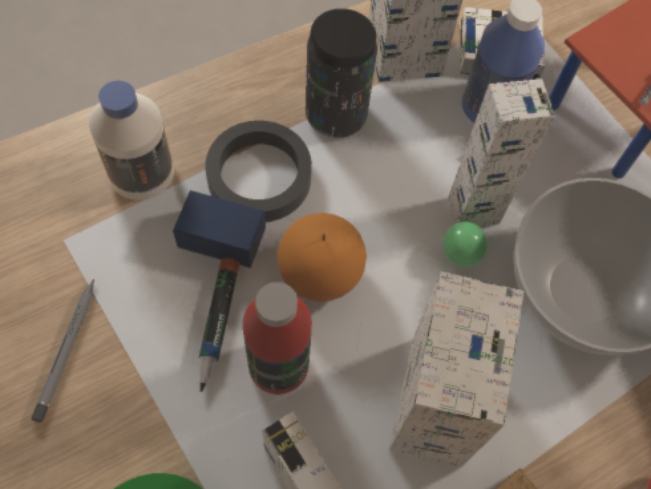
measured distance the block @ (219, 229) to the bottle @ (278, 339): 17.1 centimeters
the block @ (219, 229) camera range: 76.1 centimeters
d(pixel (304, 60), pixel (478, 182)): 27.0 centimeters
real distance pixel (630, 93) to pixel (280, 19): 144.6 centimeters
